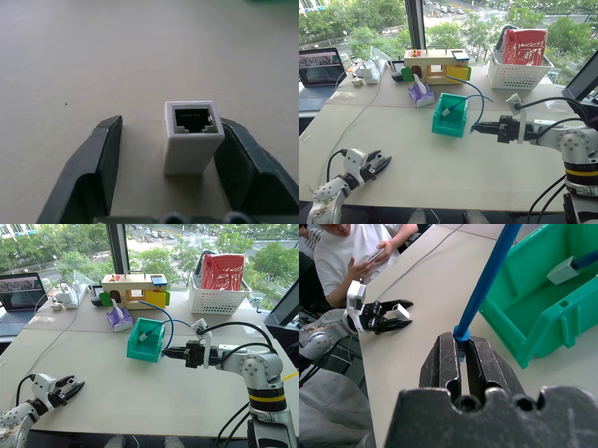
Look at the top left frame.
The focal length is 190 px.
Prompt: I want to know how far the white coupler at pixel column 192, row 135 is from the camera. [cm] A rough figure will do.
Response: 7 cm

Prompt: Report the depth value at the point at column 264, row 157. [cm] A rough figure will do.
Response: 6 cm

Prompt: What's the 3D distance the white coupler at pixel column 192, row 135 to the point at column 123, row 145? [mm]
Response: 44 mm

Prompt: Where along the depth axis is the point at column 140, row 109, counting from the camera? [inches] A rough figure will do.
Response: 5 in

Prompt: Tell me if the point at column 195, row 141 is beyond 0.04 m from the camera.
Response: yes

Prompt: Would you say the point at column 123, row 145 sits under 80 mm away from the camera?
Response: no

